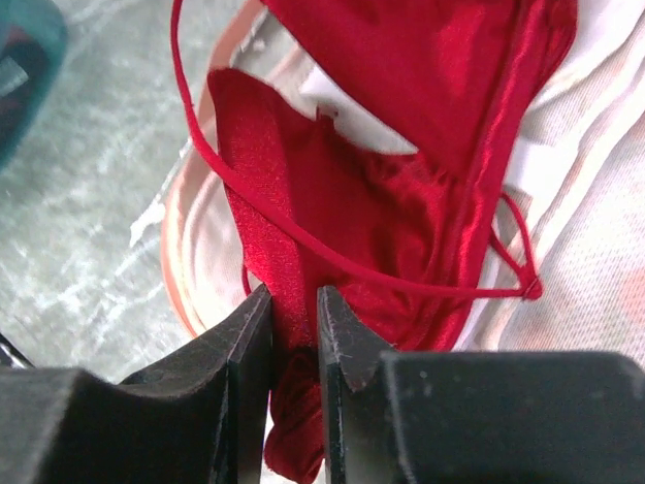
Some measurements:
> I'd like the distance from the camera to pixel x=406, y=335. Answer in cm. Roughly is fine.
It's 19 cm away.
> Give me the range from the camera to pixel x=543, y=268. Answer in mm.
Roughly 211 mm from the viewpoint.
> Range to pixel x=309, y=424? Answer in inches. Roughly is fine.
It's roughly 5 in from the lens.
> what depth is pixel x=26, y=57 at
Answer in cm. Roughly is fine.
Its depth is about 31 cm.
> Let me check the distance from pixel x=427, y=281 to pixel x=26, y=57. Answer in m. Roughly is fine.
~0.32 m
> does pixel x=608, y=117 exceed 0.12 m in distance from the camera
Yes.
